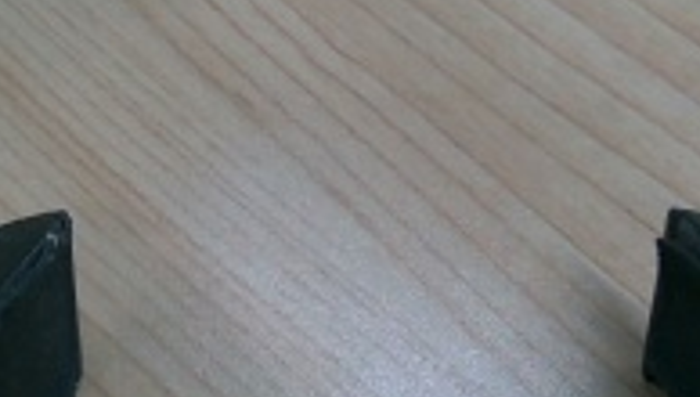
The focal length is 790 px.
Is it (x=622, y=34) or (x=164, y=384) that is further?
(x=622, y=34)

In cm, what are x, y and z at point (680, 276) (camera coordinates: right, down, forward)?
(3.5, 0.8, 8.6)

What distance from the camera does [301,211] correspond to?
0.115 m

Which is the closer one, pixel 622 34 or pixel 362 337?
pixel 362 337

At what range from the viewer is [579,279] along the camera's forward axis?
0.366 feet

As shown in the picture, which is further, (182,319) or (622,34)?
(622,34)

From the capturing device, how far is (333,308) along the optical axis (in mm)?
107

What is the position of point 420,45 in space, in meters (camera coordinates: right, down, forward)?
(0.011, -0.025, 0.131)

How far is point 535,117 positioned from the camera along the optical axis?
12.5 cm

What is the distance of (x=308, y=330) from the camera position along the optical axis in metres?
0.105

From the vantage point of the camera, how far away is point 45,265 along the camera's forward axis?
0.073 m

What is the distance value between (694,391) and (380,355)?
0.038 meters

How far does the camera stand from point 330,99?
125mm

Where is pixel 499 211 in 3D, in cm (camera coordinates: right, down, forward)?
(2.2, 0.2, 11.6)

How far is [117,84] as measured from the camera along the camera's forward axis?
0.124 metres

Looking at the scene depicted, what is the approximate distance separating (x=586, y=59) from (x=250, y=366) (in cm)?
7.4

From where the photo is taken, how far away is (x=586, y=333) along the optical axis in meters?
0.107

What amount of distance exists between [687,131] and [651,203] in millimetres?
15

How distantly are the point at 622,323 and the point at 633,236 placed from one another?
0.014m

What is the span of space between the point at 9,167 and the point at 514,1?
0.088 meters

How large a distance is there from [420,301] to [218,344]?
0.092 ft
